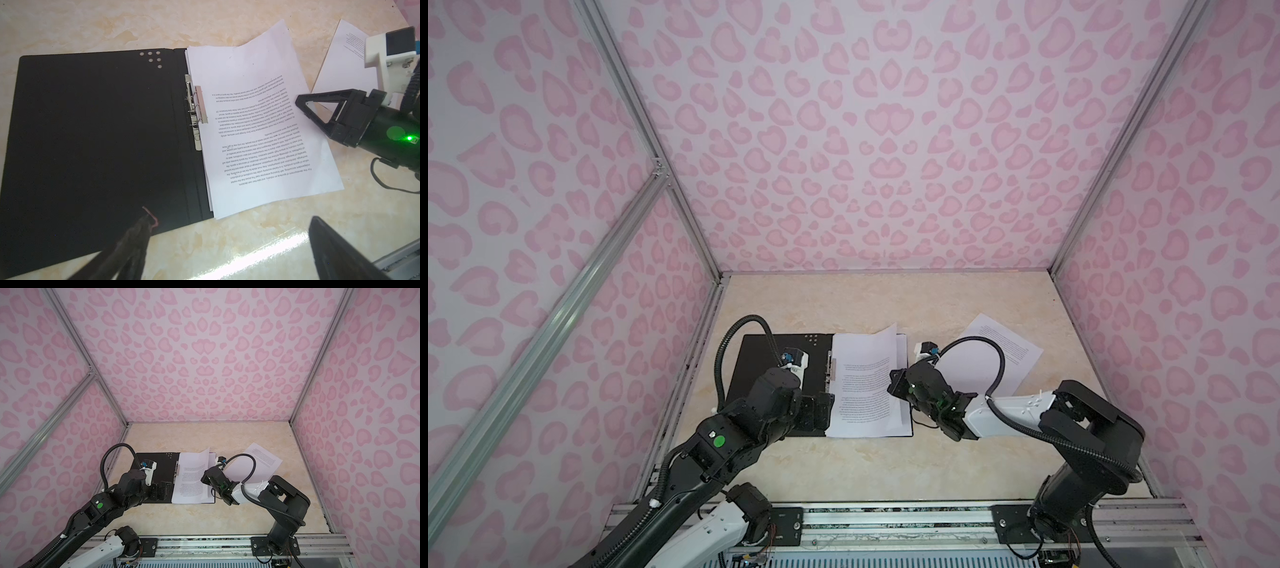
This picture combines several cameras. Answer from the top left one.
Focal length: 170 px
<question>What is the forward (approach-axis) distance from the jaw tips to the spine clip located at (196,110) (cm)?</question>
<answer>23.0 centimetres forward.</answer>
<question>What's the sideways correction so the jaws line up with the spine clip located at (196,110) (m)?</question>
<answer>0.058 metres left, roughly.</answer>
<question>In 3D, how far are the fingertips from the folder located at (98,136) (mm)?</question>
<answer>I estimate 272 millimetres.</answer>
